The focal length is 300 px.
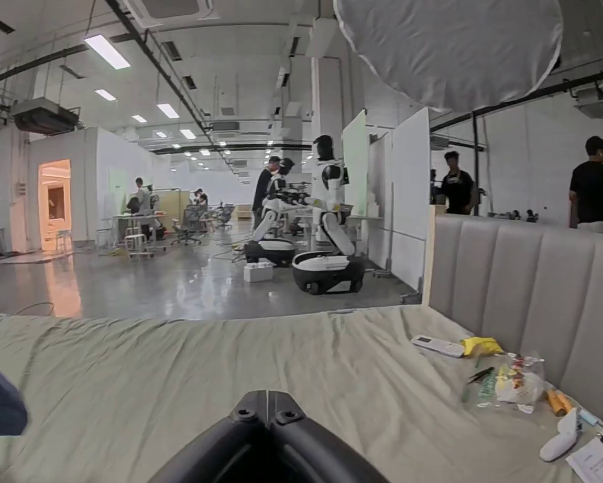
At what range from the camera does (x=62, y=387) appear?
45.7 cm

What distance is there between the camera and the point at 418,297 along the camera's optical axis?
2653mm

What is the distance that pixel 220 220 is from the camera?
268.77 inches

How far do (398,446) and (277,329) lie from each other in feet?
1.794

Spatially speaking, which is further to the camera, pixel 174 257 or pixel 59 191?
pixel 59 191

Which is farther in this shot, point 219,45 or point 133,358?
point 219,45

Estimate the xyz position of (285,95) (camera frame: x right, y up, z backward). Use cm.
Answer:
(-33.1, 375.7, -712.6)

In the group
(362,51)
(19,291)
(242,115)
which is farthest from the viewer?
(242,115)

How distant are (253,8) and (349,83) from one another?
255.8 centimetres

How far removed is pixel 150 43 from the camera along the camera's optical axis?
414.8 cm

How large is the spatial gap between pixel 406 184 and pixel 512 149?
4.240m

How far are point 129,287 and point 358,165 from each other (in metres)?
3.387

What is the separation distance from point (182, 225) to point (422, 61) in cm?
633.2

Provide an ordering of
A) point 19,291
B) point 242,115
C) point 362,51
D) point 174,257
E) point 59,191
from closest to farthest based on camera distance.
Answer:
point 362,51, point 19,291, point 174,257, point 59,191, point 242,115

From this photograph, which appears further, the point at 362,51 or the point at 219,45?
the point at 219,45

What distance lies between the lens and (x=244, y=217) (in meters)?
7.052

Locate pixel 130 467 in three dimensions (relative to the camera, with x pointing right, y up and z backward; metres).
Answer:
(-0.249, -0.335, -0.306)

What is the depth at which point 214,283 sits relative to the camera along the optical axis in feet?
10.918

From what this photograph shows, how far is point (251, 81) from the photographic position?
6990 mm

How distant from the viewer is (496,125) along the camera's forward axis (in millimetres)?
5601

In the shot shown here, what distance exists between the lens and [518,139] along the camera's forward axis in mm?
4982

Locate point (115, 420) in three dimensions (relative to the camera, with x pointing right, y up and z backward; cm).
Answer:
(-33.4, -32.4, -40.2)

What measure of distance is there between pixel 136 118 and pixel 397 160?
6729mm
